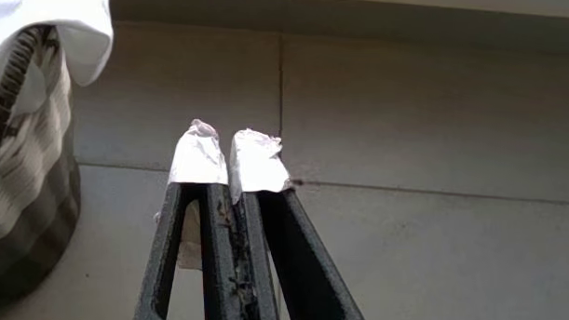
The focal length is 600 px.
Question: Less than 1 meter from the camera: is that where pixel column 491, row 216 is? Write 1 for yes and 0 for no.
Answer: 1

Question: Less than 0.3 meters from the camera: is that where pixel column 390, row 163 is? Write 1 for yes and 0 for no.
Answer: 0

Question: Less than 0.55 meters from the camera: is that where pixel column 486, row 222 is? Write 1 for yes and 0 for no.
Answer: 0

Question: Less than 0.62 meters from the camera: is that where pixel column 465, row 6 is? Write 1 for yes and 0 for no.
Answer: 0

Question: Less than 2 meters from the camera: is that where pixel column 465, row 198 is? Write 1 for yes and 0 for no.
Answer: 1

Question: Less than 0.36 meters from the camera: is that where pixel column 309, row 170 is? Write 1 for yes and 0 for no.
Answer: 0

